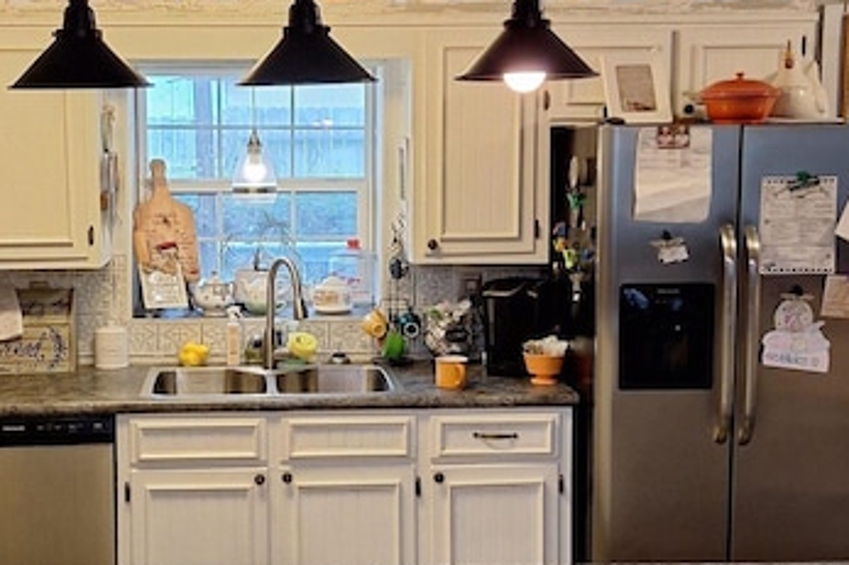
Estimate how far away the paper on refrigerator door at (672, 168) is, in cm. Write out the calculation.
Edge pixels: (672, 127), (672, 223)
Actual size ≈ 27.1 cm
Size in pixels = 223 - 127 = 96 px
Focal length ≈ 1350 px
Distance = focal length × actual size / size in pixels = 1350 × 27.1 / 96 = 381.1 cm
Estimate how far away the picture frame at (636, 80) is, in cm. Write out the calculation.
Edge pixels: (636, 46), (636, 124)
Actual size ≈ 23.0 cm
Size in pixels = 124 - 46 = 78 px
Distance = focal length × actual size / size in pixels = 1350 × 23.0 / 78 = 398.1 cm
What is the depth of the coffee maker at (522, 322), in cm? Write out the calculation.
Edge pixels: (520, 274), (520, 375)
Actual size ≈ 33.8 cm
Size in pixels = 375 - 274 = 101 px
Distance = focal length × actual size / size in pixels = 1350 × 33.8 / 101 = 451.8 cm
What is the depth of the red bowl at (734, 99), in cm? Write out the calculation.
Edge pixels: (699, 99), (778, 99)
Actual size ≈ 22.3 cm
Size in pixels = 778 - 699 = 79 px
Distance = focal length × actual size / size in pixels = 1350 × 22.3 / 79 = 381.1 cm
